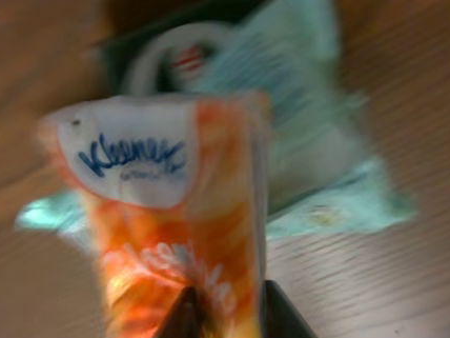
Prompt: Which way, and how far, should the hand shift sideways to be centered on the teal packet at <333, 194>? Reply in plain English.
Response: Maybe 38 millimetres right.

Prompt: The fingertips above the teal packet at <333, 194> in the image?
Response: No.

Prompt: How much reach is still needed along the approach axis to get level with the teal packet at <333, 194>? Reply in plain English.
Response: Close to 33 millimetres.

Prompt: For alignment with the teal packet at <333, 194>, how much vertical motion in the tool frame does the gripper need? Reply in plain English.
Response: Jog 21 millimetres up.

